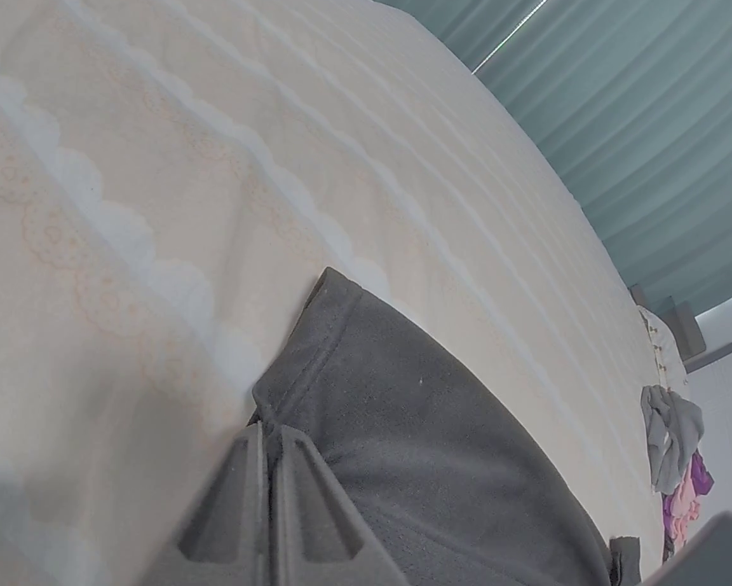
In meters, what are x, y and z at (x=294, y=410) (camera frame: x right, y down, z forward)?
(-0.021, 0.037, 0.101)

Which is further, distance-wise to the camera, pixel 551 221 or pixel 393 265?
pixel 551 221

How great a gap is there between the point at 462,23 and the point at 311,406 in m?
1.654

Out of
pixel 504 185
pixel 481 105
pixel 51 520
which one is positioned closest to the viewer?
pixel 51 520

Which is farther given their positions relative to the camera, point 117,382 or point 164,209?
point 164,209

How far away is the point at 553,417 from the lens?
0.252 m

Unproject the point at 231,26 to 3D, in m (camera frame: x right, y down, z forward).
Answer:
(-0.092, -0.207, 0.193)

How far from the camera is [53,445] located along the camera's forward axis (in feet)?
0.180

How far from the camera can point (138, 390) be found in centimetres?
7.6

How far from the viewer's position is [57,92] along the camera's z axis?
0.082 meters

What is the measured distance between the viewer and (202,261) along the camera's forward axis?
10.4cm

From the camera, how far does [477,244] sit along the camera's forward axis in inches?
10.66

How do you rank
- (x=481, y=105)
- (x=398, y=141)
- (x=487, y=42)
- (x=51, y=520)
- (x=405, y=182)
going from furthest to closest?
(x=487, y=42)
(x=481, y=105)
(x=398, y=141)
(x=405, y=182)
(x=51, y=520)

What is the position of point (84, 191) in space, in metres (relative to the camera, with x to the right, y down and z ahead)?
(-0.093, -0.034, 0.081)

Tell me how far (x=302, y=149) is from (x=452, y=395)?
0.474ft

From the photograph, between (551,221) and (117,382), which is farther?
(551,221)

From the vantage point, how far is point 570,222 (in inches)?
29.15

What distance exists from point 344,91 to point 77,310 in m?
0.256

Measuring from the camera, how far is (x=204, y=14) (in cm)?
17.8

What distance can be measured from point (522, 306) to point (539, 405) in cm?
8.5

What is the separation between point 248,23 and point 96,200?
0.755 ft

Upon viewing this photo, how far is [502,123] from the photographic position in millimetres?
781

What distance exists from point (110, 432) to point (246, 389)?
0.142ft
